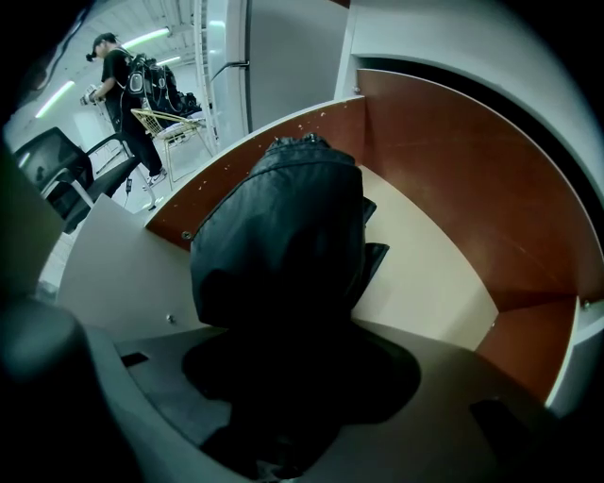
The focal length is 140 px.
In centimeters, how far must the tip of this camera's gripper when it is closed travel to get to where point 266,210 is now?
8.0

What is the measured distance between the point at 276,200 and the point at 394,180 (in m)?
0.160

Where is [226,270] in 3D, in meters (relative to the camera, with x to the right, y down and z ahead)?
(-0.048, 0.015, 0.085)

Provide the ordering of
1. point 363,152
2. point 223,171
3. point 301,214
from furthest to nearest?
point 363,152 > point 223,171 > point 301,214

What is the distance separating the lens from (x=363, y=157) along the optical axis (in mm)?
171

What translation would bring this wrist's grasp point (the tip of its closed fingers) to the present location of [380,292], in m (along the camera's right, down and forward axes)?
(0.081, -0.010, 0.013)

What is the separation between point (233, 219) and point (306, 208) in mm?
47

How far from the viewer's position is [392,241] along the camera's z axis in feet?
0.440

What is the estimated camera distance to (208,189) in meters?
0.113

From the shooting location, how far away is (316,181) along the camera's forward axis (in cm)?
8.4

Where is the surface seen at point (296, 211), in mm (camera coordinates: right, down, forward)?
(-3, -21, 82)

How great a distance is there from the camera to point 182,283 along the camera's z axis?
0.390ft

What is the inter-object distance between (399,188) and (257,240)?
0.180 meters

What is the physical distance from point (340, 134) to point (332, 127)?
0.014m

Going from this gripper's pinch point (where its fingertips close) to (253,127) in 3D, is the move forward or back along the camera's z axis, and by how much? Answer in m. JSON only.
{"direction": "forward", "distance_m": 0.231}

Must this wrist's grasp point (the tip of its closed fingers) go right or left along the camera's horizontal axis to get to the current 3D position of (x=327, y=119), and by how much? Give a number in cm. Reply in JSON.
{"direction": "right", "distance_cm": 3.4}

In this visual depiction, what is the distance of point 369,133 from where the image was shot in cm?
13.6

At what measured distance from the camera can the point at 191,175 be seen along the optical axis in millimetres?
101

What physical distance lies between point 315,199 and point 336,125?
0.110 meters

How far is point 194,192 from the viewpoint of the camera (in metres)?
0.108

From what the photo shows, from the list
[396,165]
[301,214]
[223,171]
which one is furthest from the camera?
[396,165]

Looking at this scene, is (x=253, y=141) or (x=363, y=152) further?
(x=363, y=152)

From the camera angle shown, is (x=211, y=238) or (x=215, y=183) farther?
(x=215, y=183)

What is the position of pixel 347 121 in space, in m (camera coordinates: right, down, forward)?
(0.051, -0.138, 0.121)

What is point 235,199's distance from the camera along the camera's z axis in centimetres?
8.5

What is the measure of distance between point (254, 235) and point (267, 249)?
0.012 metres
